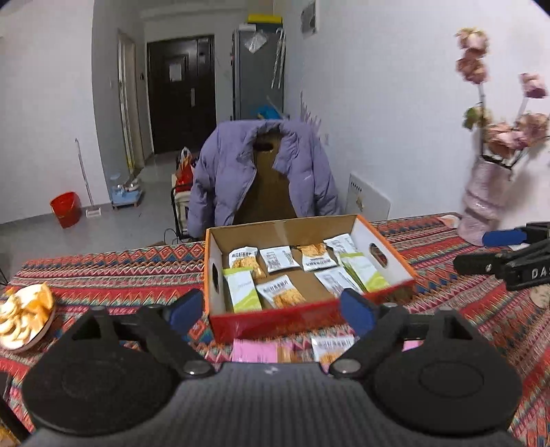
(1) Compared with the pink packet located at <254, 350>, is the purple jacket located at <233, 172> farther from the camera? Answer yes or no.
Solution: Yes
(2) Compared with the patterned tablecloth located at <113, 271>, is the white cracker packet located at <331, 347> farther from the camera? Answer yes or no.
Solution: No
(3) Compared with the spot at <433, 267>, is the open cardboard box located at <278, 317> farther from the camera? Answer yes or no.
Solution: No
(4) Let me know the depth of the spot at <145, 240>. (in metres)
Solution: 1.944 metres
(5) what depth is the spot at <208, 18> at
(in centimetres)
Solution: 315.1 centimetres
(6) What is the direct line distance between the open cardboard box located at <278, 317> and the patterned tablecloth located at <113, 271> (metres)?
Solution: 0.376 metres
